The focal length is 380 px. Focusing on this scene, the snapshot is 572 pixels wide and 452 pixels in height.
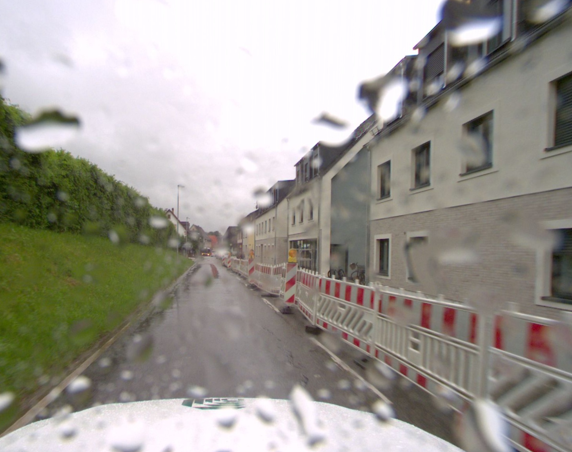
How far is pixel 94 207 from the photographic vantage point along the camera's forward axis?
58.8 feet

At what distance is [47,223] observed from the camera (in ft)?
43.6

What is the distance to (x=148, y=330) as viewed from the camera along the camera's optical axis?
278 inches

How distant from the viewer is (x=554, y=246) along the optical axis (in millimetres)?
8646

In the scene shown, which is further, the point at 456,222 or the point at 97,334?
the point at 456,222

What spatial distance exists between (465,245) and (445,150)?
2.80 m

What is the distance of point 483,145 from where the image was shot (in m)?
10.7

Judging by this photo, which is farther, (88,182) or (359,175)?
(359,175)

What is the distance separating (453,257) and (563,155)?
12.0ft

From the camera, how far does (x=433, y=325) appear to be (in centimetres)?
408

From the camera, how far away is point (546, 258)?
28.4ft

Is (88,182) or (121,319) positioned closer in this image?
(121,319)

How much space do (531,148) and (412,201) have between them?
458 cm

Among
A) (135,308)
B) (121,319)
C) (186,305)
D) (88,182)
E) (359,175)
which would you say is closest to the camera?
(121,319)

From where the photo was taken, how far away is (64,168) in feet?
46.3

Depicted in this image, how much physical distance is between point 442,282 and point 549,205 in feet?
12.4

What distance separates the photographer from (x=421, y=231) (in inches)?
508

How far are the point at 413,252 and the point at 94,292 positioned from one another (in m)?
10.1

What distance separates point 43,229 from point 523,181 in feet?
44.4

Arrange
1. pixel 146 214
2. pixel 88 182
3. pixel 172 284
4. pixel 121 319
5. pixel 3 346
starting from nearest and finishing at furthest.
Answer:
pixel 3 346 < pixel 121 319 < pixel 88 182 < pixel 172 284 < pixel 146 214

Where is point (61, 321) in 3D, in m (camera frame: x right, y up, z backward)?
(-3.74, -1.56, -5.63)

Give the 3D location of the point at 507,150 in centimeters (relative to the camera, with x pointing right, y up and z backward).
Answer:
(471, 160, -981)

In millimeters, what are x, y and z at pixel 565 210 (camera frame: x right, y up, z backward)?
(4985, 230, -8313)
